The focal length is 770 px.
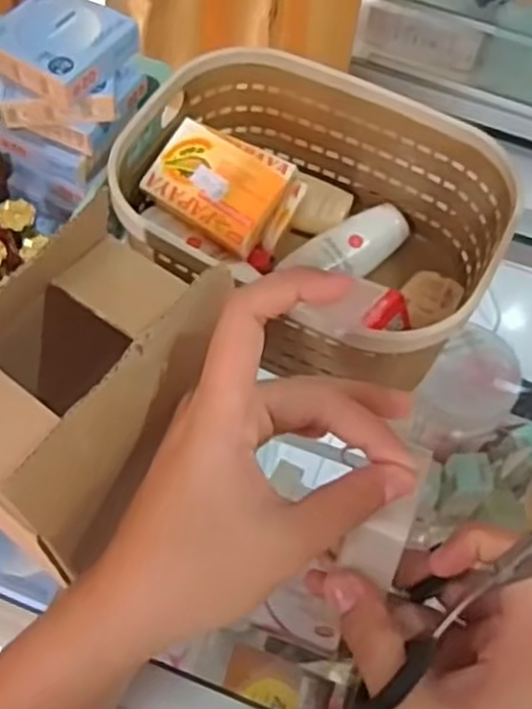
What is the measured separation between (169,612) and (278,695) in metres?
0.326

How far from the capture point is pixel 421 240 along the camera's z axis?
51.7 cm

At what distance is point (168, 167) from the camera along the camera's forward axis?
444 millimetres

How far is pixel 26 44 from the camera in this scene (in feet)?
1.353

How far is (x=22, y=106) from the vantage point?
0.422 metres

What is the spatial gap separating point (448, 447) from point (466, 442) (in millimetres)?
16

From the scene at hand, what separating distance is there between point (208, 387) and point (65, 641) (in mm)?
112

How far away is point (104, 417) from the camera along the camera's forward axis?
0.987ft

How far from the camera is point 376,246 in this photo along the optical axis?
0.503 metres

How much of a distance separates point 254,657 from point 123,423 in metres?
0.339

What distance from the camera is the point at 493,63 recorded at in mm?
1823

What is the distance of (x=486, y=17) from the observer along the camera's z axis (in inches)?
69.38

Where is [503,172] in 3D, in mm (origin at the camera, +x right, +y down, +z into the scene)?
(130, -101, 431)

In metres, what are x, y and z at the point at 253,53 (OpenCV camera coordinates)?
(-0.008, -0.182, 0.459)

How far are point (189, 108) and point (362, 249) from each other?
0.467ft

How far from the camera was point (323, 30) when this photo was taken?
144.3 centimetres

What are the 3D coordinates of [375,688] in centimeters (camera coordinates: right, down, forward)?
(4.3, 13.4, 31.6)

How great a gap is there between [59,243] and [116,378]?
0.237ft
